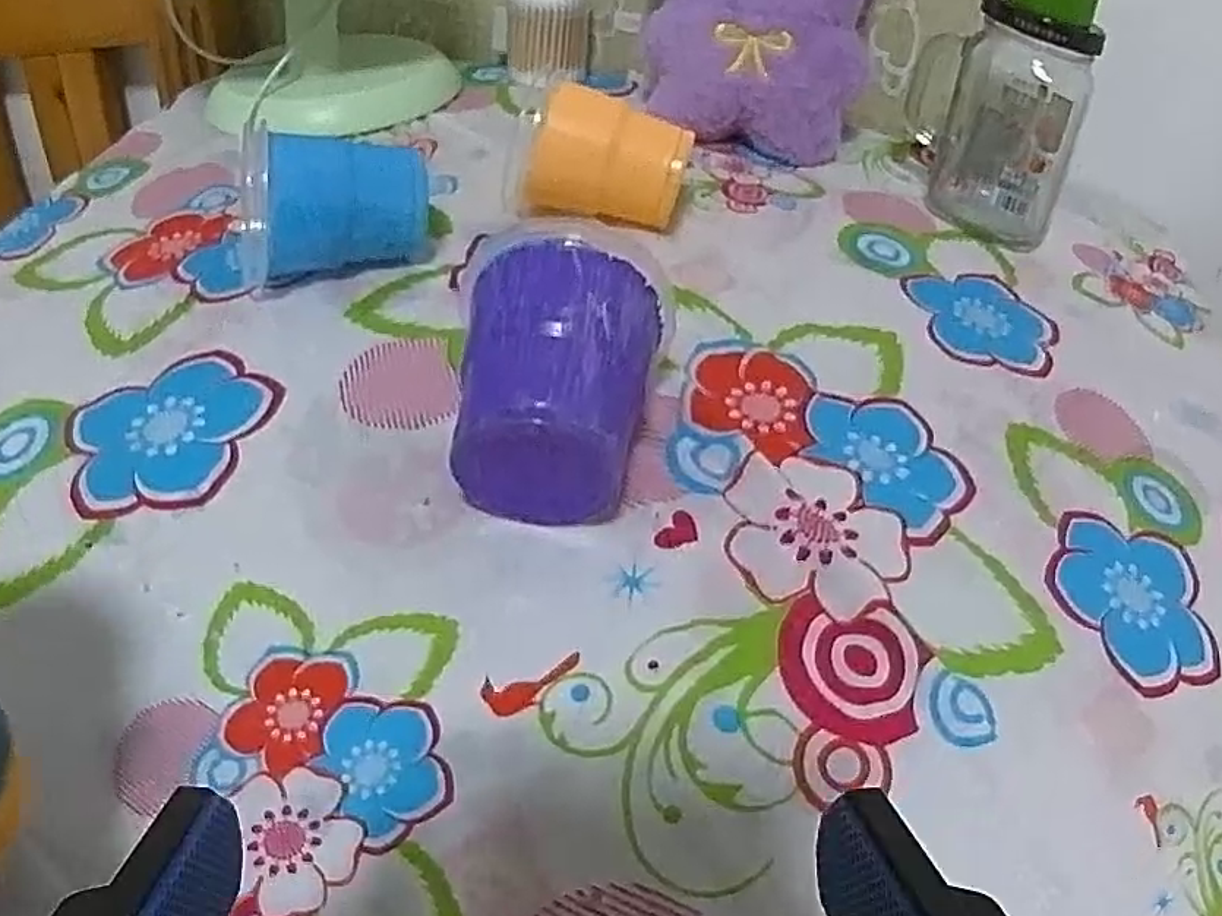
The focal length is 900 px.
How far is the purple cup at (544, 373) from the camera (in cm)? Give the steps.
Physical span ≈ 5.9 cm
Edge pixels: (463, 366), (649, 383)
Span in the image = √((649 − 463)² + (383 − 366)²) = 187 px
Depth = focal length × physical span / span in the image = 900 × 5.9 / 187 = 28.4 cm
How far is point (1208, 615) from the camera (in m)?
0.27
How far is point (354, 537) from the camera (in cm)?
29.0
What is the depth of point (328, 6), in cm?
49.4
